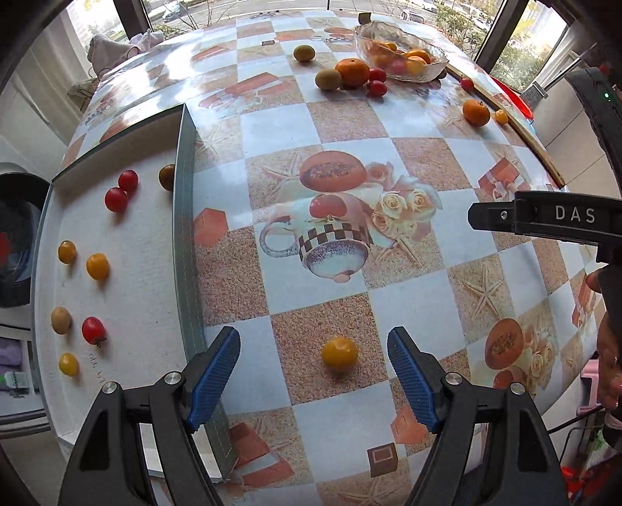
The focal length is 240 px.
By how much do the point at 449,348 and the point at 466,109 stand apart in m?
0.27

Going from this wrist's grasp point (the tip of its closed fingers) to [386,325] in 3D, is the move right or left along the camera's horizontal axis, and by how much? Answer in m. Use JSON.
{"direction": "right", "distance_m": 0.049}

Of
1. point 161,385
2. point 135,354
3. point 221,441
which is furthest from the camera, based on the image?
point 135,354

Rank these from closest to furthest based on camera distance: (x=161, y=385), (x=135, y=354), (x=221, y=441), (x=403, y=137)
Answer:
(x=161, y=385) < (x=221, y=441) < (x=135, y=354) < (x=403, y=137)

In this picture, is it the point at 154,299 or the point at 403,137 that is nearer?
the point at 154,299

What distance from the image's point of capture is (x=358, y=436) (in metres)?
0.13

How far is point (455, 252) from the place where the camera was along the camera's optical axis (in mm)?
165

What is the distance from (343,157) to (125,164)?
0.732 ft

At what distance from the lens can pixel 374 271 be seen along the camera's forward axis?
16.0 cm

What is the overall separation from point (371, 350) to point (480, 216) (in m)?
0.12

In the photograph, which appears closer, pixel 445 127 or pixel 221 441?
pixel 221 441

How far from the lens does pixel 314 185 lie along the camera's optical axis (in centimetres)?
17.5

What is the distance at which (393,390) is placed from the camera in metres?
0.14

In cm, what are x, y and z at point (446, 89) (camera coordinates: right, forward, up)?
(18.5, 22.6, 24.4)

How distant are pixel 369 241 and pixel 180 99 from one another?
0.28 m

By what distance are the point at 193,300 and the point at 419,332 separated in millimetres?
150

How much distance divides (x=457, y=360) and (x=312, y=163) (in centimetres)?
18.9

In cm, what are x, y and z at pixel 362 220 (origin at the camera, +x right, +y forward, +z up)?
(3.6, 16.9, 3.3)

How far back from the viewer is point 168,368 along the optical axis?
134 millimetres

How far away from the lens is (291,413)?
0.13m

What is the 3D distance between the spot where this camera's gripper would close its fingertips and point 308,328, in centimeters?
2.0

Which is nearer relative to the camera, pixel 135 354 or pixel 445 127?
pixel 135 354

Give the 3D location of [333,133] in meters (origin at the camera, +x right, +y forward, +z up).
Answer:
(0.018, 0.190, 0.118)

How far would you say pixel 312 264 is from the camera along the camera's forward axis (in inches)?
6.31

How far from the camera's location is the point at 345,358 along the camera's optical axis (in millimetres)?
128

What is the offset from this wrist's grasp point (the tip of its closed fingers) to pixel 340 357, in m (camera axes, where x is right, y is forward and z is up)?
(0.016, -0.002, -0.017)

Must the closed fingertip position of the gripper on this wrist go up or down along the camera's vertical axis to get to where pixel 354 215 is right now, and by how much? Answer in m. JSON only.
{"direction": "up", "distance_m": 0.072}
